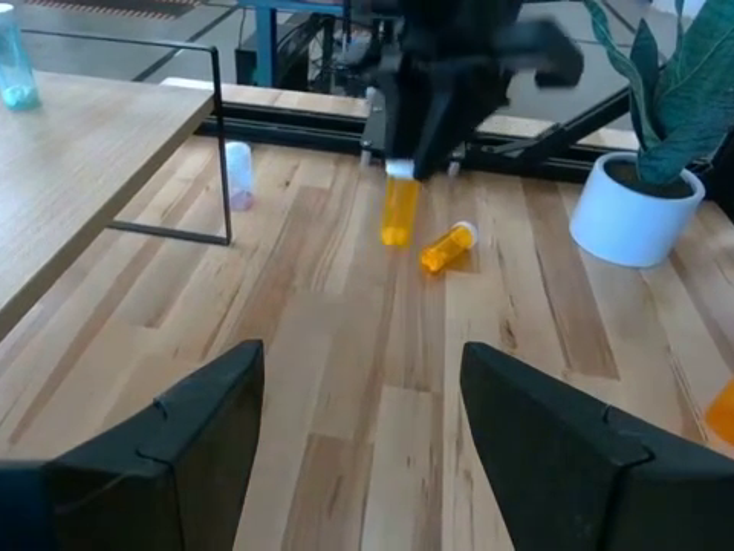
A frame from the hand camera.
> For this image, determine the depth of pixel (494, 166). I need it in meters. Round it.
0.63 m
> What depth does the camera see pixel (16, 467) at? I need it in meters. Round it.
0.03 m
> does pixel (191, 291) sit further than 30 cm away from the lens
yes
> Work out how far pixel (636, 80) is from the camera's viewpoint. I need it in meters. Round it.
0.43 m
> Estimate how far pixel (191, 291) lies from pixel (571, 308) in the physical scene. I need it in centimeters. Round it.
33 cm
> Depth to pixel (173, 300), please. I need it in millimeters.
410 mm
